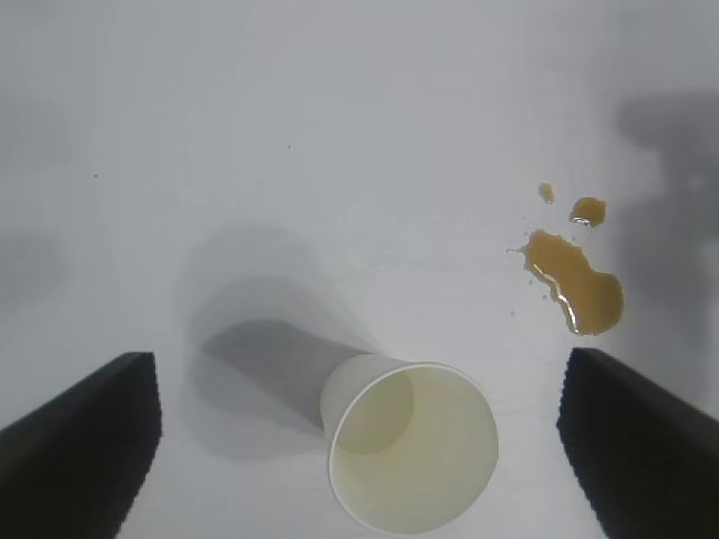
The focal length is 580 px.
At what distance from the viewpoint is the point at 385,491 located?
269 millimetres

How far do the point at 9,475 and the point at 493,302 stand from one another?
0.285 m

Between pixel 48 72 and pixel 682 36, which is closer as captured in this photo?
pixel 48 72

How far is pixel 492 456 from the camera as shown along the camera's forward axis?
252 millimetres

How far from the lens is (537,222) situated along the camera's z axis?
13.39 inches

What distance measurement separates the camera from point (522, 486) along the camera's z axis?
337 millimetres

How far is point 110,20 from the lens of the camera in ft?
0.925

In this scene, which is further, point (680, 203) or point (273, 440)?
point (680, 203)

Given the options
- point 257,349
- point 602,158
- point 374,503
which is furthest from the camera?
point 602,158

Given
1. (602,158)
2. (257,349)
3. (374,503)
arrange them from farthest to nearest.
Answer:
(602,158)
(257,349)
(374,503)

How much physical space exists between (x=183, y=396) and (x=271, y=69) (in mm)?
173

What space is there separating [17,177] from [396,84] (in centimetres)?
19.3

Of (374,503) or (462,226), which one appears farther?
(462,226)

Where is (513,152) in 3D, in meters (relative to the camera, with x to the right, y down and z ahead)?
(0.085, -0.059, 0.337)

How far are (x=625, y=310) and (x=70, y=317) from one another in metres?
0.306

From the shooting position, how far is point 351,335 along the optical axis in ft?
1.024

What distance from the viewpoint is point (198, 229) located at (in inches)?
11.49

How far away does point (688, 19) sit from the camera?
363mm

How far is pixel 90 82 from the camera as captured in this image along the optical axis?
279 millimetres

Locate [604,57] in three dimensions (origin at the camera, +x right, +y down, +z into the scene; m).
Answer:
(0.143, -0.118, 0.351)

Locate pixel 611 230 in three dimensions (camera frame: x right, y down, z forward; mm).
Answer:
(147, -14, 350)

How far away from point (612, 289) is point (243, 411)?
22.5cm

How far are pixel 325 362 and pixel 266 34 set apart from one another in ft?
0.572
